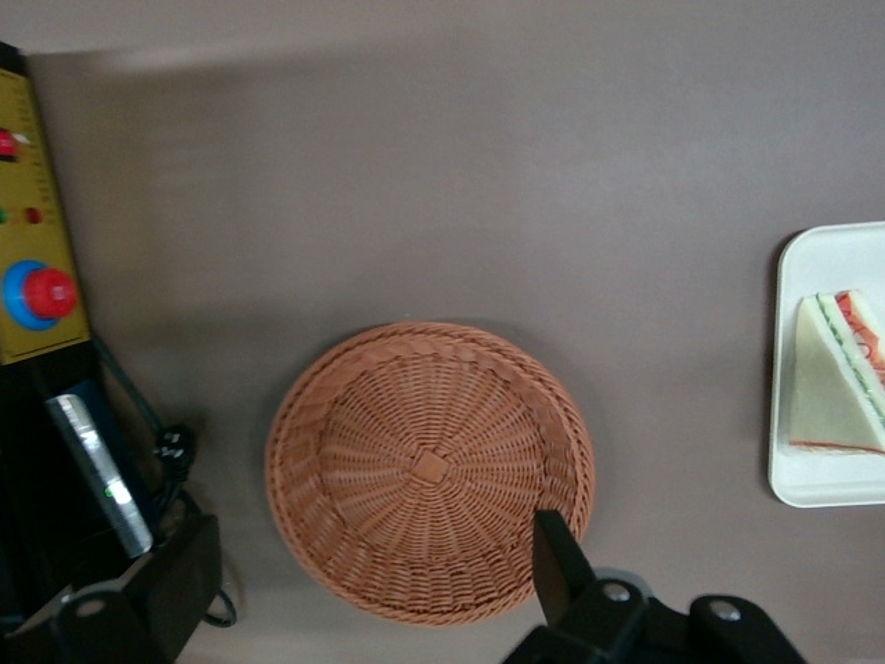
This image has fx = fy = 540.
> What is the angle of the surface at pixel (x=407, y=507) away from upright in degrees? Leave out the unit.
88
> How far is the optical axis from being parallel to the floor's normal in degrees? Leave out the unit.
12
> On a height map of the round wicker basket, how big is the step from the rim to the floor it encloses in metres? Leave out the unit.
0.044
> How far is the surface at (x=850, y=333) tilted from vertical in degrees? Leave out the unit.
52
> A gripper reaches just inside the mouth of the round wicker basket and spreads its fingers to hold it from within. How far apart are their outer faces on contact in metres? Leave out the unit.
0.274
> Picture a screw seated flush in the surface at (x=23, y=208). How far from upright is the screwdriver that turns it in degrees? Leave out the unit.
88
